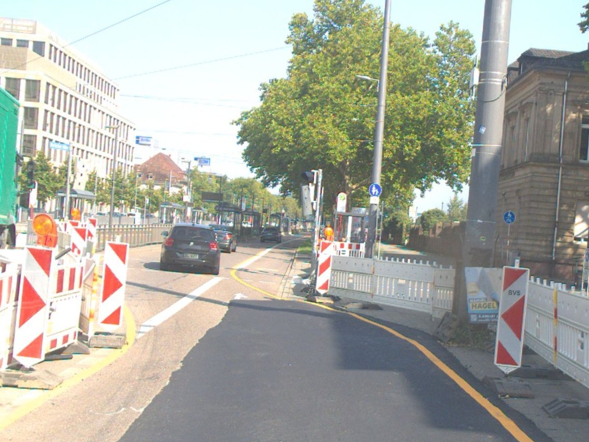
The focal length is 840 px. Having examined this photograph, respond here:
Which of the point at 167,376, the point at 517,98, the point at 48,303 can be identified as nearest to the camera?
the point at 48,303

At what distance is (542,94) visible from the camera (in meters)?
40.5

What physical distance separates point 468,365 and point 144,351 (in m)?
4.13

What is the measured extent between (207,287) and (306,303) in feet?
13.7

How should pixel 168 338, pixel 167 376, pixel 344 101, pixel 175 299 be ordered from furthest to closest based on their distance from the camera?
pixel 344 101, pixel 175 299, pixel 168 338, pixel 167 376

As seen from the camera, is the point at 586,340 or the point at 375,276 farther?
the point at 375,276

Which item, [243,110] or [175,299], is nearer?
[175,299]

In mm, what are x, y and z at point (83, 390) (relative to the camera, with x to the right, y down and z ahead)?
(-2025, 1555, 8294)

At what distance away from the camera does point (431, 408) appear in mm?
7247

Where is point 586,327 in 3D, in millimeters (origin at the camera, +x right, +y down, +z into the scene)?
(3151, 1098, 8833)

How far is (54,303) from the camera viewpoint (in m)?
8.92

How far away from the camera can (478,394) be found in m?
8.05

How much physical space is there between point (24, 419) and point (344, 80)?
52810 mm

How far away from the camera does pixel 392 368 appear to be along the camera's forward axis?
370 inches

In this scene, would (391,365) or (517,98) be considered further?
(517,98)

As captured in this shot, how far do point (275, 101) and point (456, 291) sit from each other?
44247 millimetres

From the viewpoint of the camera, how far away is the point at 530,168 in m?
41.0

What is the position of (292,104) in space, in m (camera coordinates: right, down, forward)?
(-0.11, -7.22, 55.28)

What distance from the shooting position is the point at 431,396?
7.98 meters

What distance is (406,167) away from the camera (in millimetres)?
66555

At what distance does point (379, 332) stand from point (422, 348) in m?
1.79

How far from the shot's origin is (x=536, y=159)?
40274 millimetres

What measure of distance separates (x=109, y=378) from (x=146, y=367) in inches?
36.3
